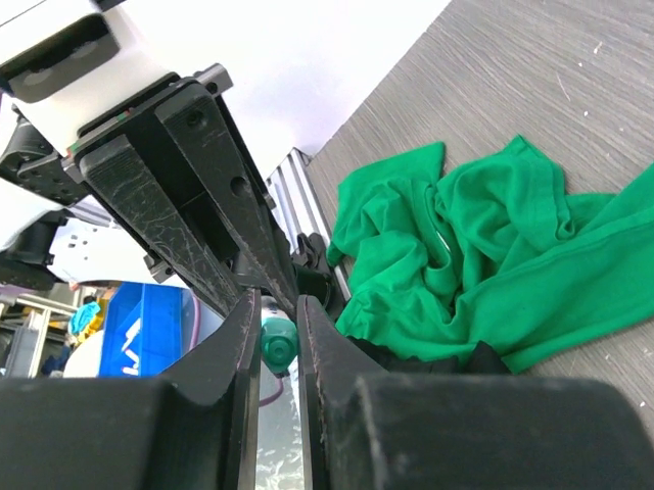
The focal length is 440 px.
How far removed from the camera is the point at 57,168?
0.265m

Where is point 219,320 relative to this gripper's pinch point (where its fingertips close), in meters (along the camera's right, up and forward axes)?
(-0.168, -0.108, 0.591)

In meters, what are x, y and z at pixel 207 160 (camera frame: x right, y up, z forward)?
(-0.049, 0.034, 0.177)

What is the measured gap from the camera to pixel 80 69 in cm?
15.8

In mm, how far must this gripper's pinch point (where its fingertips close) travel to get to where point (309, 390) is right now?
75

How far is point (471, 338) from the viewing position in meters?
0.369

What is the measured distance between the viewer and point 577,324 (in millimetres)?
329

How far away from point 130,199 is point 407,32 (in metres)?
0.605

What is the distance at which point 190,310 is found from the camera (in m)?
0.822

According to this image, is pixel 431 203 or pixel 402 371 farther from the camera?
pixel 431 203

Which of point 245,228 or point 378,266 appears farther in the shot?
point 378,266

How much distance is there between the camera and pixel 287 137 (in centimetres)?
73.5

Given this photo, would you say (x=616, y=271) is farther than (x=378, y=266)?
No

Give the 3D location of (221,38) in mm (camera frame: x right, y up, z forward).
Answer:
(-146, 284, 597)

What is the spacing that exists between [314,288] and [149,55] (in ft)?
1.240

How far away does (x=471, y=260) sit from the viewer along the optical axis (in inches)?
15.57

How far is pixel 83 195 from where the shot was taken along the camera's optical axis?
29.0cm

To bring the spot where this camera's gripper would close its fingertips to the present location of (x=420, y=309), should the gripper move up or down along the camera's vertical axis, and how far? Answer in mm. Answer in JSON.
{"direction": "down", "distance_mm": 39}

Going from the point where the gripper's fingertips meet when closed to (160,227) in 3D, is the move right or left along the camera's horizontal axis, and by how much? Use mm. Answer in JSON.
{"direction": "left", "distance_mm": 52}

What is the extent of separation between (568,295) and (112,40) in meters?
0.324

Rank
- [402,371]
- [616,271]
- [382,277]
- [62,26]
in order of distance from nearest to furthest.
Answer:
1. [62,26]
2. [616,271]
3. [402,371]
4. [382,277]

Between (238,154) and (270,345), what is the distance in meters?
0.088

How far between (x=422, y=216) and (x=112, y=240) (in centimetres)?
32.6

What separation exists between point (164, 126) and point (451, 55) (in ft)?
1.562

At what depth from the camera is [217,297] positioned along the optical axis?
18.8cm

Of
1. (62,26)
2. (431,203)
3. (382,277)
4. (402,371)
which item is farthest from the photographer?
(431,203)

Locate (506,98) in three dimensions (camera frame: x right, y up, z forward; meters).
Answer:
(0.182, 0.150, 0.469)
